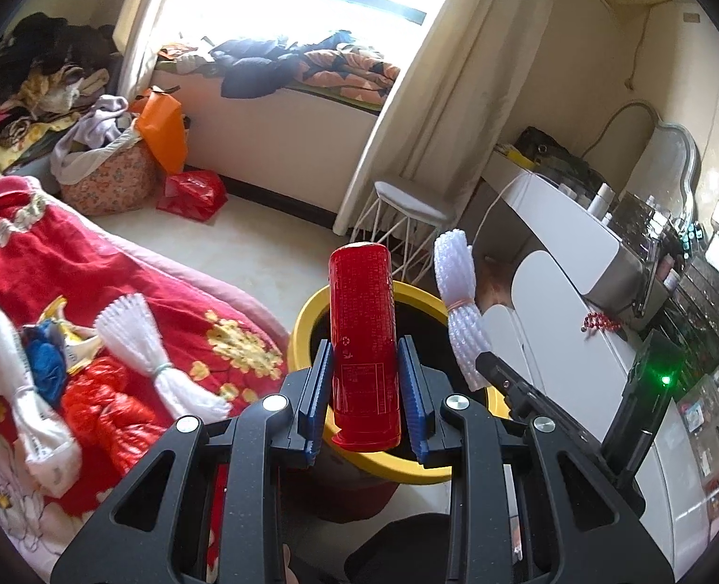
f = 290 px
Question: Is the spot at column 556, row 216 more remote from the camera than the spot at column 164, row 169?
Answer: nope

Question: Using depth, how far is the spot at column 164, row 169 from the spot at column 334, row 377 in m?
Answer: 1.515

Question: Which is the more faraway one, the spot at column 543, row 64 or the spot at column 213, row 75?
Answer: spot at column 213, row 75

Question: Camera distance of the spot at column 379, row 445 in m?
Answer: 0.105

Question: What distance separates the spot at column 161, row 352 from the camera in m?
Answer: 0.197

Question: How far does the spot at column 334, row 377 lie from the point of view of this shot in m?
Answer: 0.115

